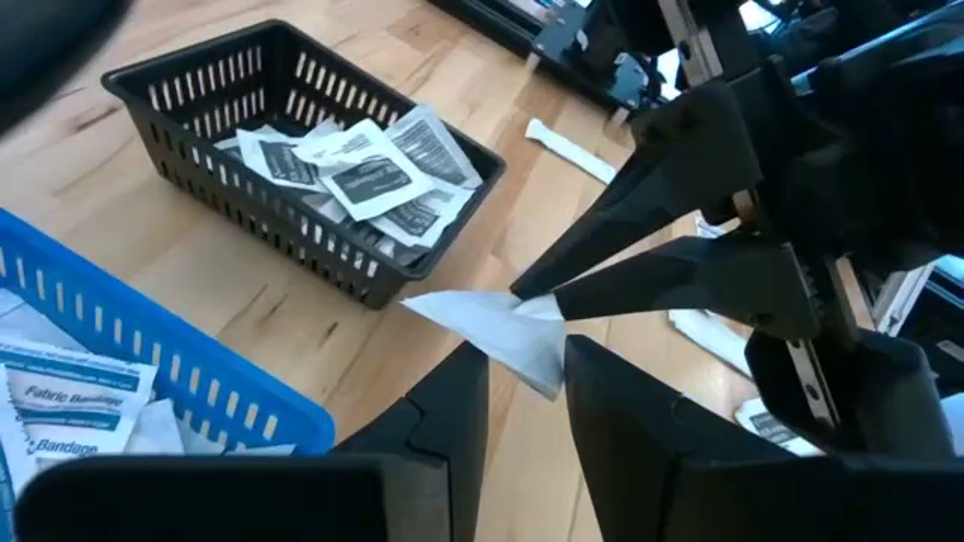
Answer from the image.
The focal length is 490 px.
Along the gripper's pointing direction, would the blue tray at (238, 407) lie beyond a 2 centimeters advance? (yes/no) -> Yes
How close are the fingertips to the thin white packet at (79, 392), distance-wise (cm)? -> 14.7 centimeters
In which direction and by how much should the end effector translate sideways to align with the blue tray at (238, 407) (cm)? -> Left: 8.9 centimeters
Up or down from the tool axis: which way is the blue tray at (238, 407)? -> Down
